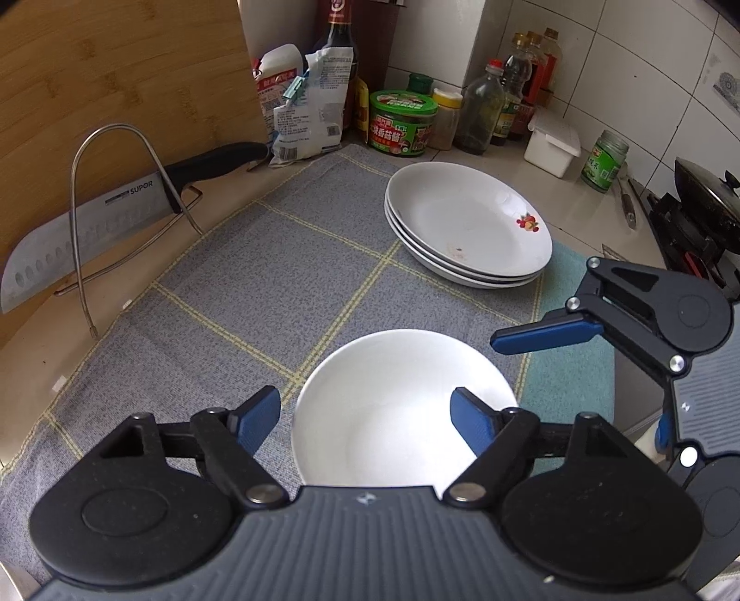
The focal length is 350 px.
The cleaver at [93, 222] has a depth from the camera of 0.199m.
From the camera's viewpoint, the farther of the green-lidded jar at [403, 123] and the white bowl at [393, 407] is the green-lidded jar.
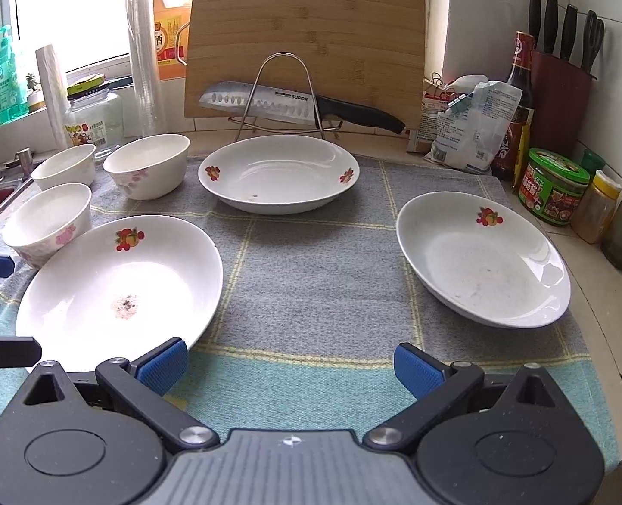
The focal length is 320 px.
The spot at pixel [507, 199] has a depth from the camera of 0.383m.
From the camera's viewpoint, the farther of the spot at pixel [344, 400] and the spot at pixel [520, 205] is the spot at pixel [520, 205].
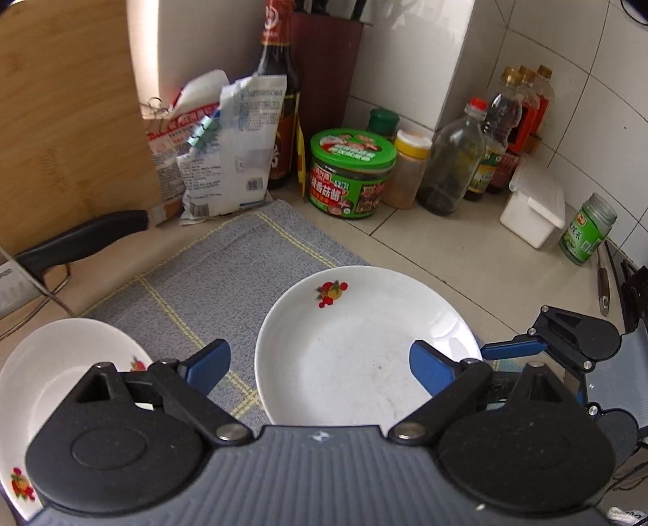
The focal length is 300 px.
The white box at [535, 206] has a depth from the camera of 0.362m.
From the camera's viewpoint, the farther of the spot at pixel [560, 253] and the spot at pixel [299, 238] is the spot at pixel [560, 253].
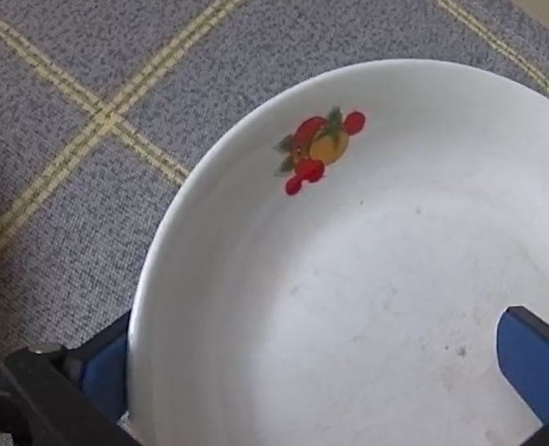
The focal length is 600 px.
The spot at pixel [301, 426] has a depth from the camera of 0.153m.
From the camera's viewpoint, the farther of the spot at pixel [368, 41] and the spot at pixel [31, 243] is the spot at pixel [368, 41].
